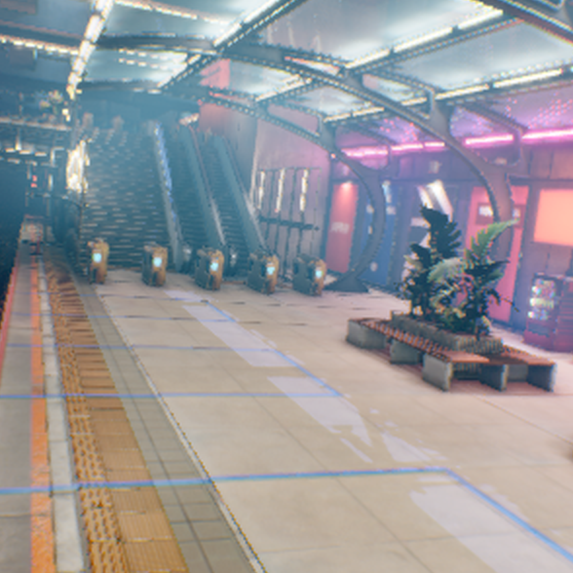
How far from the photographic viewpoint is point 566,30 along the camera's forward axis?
10108 mm

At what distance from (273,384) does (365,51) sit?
85.1 ft

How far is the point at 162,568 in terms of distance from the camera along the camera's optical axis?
5.33 meters

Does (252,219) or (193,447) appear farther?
(252,219)

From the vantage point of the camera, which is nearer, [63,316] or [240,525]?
[240,525]

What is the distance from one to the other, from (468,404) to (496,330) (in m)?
9.54

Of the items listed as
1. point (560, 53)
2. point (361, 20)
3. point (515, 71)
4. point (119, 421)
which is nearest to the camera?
point (119, 421)

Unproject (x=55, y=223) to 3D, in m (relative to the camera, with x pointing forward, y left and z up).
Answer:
(36.18, 13.90, 3.82)

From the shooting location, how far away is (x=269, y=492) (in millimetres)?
6981

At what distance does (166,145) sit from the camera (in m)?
33.9

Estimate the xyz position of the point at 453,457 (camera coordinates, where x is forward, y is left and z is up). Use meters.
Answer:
(8.82, -2.23, -2.31)

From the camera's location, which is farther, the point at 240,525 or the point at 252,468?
the point at 252,468

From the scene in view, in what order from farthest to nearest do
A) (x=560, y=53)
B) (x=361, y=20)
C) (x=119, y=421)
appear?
(x=560, y=53)
(x=361, y=20)
(x=119, y=421)

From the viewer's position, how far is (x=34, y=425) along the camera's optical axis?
7.97 meters

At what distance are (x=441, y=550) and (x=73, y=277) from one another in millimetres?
17390

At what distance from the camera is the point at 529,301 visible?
1842 cm

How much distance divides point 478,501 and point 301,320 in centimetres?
1067

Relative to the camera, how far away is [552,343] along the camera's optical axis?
17592mm

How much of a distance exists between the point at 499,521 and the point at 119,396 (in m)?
5.52

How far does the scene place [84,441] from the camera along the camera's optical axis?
25.2 feet

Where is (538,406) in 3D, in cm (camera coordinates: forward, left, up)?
(1201, -460, -219)

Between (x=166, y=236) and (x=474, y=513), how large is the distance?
22.5m

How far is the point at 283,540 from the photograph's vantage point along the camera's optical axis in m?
6.02
